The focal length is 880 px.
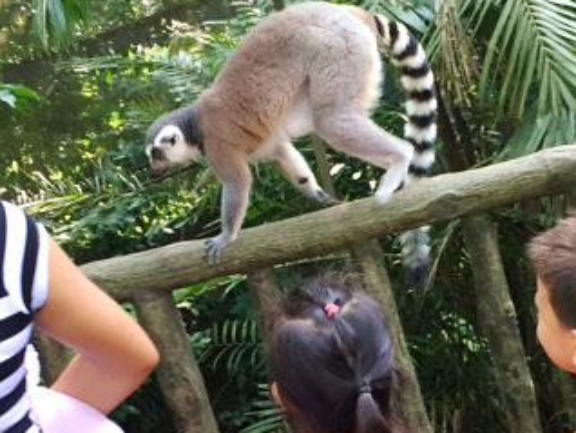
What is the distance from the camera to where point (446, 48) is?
256cm

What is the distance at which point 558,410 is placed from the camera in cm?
295

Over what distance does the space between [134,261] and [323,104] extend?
113 centimetres

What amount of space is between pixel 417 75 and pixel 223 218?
27.4 inches

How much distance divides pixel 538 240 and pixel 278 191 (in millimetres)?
2346

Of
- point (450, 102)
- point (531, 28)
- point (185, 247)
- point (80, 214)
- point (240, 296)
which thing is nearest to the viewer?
point (185, 247)

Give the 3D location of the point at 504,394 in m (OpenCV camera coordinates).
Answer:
(0.45, 0.37, 1.76)

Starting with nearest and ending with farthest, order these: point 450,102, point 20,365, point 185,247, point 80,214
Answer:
1. point 20,365
2. point 185,247
3. point 450,102
4. point 80,214

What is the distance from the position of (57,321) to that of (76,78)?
648cm

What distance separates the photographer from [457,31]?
2.59 metres

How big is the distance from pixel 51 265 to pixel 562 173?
961 mm

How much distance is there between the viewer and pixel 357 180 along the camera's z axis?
3.61 meters

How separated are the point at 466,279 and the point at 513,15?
1020 millimetres

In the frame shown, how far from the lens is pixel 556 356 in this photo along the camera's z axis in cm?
120

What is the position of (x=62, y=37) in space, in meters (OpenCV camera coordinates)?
(-0.70, -0.55, 2.86)

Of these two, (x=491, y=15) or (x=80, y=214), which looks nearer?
(x=491, y=15)

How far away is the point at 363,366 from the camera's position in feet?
3.87

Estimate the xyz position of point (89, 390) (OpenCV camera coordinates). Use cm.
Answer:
(-29, 26, 130)

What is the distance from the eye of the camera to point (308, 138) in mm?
3676

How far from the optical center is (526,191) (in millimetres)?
1627

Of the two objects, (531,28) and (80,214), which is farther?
(80,214)

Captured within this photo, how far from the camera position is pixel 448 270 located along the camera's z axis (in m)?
3.15

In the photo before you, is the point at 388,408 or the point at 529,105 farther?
the point at 529,105
